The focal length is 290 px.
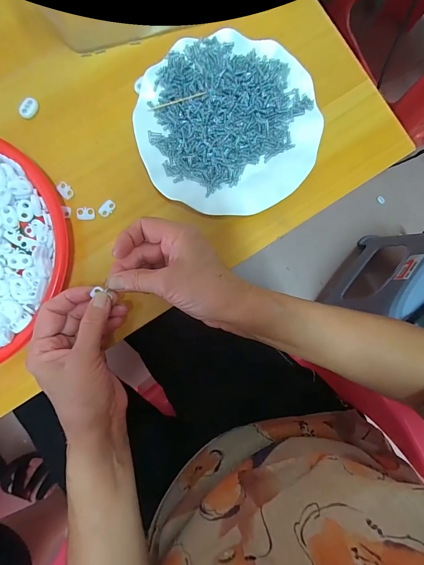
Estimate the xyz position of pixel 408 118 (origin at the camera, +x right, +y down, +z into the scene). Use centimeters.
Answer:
(40.2, -33.5, 59.9)

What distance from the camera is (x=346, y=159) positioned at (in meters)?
0.33

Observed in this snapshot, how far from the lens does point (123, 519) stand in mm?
247

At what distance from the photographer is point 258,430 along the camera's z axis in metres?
0.35

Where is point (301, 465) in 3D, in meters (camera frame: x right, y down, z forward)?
(0.079, 0.162, 0.260)

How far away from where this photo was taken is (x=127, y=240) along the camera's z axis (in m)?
0.26

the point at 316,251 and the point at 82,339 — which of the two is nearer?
the point at 82,339

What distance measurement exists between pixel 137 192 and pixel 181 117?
8.7 cm

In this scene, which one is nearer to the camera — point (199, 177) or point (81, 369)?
point (81, 369)

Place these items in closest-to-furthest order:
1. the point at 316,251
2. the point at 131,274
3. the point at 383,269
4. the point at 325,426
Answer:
the point at 131,274 → the point at 325,426 → the point at 383,269 → the point at 316,251

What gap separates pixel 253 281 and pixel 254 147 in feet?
1.77

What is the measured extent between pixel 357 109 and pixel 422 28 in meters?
0.72

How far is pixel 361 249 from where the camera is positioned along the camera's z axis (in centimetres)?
77.0

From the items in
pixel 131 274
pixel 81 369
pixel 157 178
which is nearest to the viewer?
pixel 81 369

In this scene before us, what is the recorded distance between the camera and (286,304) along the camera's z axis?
9.38 inches

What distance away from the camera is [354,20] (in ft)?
2.66

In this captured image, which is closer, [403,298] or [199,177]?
[199,177]

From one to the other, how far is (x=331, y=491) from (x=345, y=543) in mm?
30

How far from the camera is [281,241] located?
816mm

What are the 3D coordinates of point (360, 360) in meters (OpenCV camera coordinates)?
(0.126, 0.066, 0.249)

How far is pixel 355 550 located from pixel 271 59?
40.2 cm

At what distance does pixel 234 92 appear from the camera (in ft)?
0.98

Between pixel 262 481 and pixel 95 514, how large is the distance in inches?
5.67
